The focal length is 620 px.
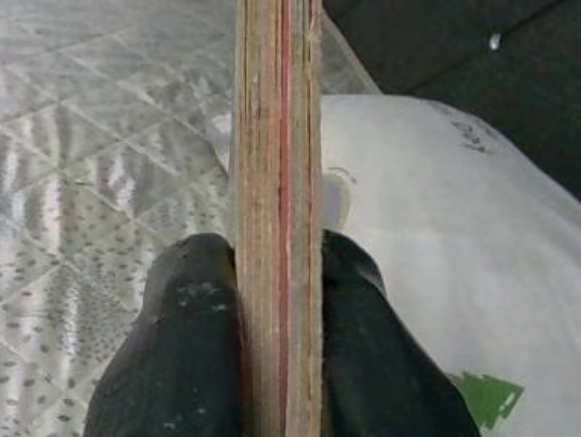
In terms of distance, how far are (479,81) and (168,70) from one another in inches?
15.85

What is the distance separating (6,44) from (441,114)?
1.742ft

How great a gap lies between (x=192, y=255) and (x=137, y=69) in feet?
2.547

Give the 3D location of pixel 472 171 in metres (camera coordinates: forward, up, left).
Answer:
(0.546, 0.040, -0.152)

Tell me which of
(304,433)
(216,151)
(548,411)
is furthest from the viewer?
(216,151)

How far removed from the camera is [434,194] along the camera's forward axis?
1.688 feet

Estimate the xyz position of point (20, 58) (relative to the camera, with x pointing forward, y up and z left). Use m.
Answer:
(0.734, 0.198, 0.334)

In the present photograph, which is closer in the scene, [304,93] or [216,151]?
[304,93]

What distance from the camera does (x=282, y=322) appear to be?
65 millimetres

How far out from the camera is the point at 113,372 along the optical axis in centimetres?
6.7

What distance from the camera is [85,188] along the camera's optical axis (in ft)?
1.988

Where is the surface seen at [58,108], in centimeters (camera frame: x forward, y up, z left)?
(68.5, 12.6, 26.6)

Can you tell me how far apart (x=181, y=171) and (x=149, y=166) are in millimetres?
36

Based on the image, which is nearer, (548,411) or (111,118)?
(548,411)

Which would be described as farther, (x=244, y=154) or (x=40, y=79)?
(x=40, y=79)

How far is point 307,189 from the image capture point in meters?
0.069

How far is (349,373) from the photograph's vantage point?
0.208 feet

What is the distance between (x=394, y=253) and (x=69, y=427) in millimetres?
269

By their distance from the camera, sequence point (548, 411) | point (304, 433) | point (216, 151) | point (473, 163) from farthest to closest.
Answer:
1. point (216, 151)
2. point (473, 163)
3. point (548, 411)
4. point (304, 433)

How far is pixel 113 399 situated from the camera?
0.061 m

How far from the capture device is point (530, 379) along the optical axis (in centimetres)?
40.7

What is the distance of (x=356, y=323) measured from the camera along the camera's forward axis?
69mm

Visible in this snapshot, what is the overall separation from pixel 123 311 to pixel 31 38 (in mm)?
453
